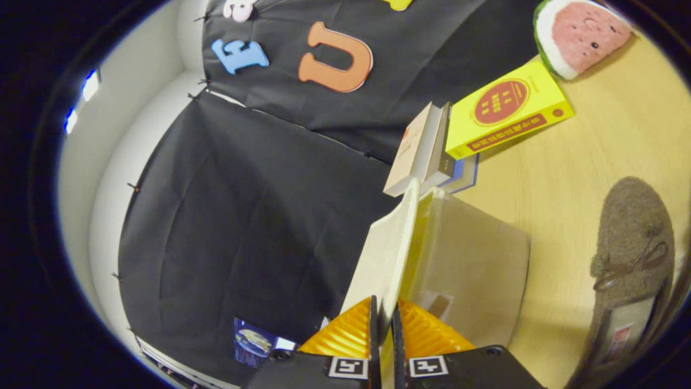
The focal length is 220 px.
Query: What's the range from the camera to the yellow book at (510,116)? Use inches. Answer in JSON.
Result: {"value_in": 10.9}
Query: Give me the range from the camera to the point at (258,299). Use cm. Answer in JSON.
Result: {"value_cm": 89.3}
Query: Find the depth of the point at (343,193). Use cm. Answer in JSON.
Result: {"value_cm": 103.7}
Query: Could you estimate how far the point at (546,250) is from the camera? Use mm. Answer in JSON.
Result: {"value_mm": 174}
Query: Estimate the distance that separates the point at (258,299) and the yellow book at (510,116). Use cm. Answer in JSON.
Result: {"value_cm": 118.7}
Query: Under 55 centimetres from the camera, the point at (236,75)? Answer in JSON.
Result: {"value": false}
